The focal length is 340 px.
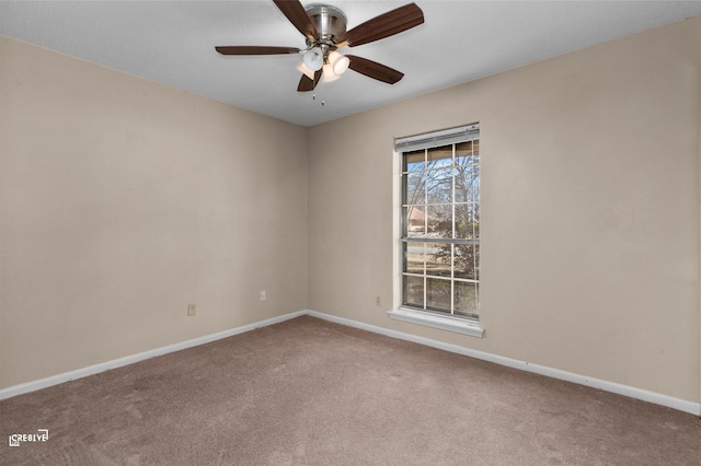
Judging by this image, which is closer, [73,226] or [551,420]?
[551,420]

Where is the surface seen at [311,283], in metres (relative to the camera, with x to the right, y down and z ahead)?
(-0.52, 0.68, 4.56)

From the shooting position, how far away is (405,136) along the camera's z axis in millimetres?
3607

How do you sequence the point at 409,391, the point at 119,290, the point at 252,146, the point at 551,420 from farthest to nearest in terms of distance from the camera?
the point at 252,146
the point at 119,290
the point at 409,391
the point at 551,420

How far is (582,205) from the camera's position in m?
2.60

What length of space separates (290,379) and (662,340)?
2.62 meters

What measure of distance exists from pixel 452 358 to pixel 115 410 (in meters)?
2.61

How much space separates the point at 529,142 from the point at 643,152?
742mm

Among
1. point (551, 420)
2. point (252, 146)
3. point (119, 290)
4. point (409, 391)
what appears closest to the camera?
point (551, 420)

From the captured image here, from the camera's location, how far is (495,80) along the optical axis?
118 inches

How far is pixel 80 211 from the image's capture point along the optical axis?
274 cm

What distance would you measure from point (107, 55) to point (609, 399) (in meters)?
4.46

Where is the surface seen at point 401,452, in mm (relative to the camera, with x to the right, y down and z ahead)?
(271, 1170, 1831)

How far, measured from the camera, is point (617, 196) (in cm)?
246

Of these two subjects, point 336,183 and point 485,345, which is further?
point 336,183

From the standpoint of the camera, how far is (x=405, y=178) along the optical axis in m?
3.80

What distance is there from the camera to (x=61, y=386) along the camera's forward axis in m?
2.56

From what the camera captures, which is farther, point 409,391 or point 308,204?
point 308,204

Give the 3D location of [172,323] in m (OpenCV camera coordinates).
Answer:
(-1.71, 0.87, 3.30)

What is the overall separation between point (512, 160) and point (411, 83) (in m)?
1.15

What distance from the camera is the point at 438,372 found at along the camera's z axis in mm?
2824

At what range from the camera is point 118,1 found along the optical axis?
6.64ft

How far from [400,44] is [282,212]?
8.01 feet
